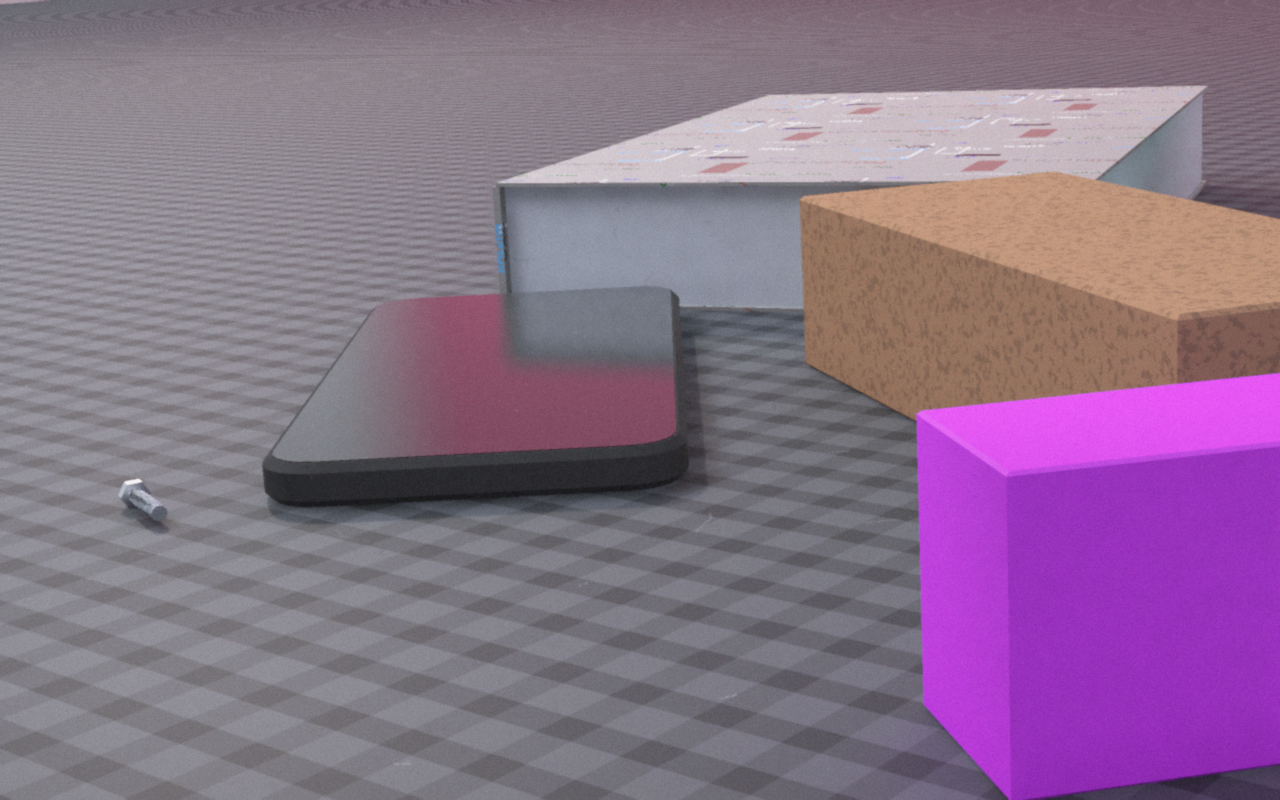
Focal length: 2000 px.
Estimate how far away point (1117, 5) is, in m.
1.741
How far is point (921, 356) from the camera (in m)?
0.378
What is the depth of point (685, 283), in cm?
51.0
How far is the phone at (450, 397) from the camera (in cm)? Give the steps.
Physical size ≈ 7.5 cm
Edge pixels: (302, 406), (684, 385)
Size in pixels = √((684 − 302)² + (406 − 385)²) = 383 px
Distance from the camera = focal length × physical size ÷ size in pixels = 2000 × 7.5 ÷ 383 = 39.2 cm
